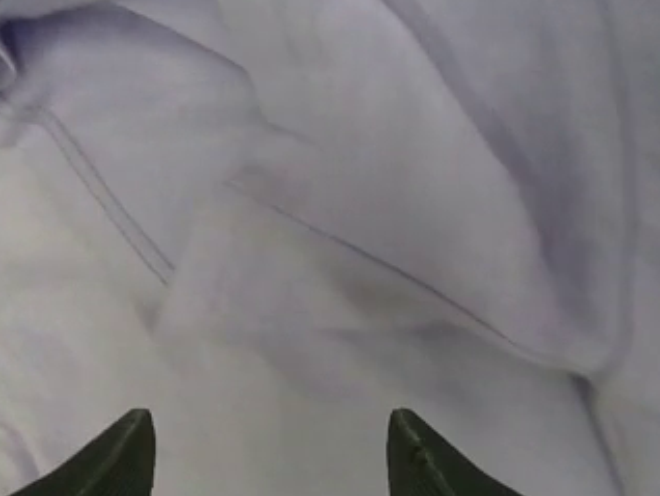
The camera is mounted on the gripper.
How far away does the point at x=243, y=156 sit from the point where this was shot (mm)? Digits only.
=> 221
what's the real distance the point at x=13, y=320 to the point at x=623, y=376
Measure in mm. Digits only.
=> 186
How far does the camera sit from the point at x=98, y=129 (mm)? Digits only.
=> 238
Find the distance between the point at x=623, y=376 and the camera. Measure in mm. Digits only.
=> 191
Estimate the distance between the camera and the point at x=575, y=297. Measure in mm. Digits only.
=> 193
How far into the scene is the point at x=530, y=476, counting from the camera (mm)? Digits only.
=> 202
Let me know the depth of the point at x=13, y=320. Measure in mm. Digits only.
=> 261
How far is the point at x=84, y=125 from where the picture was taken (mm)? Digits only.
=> 240
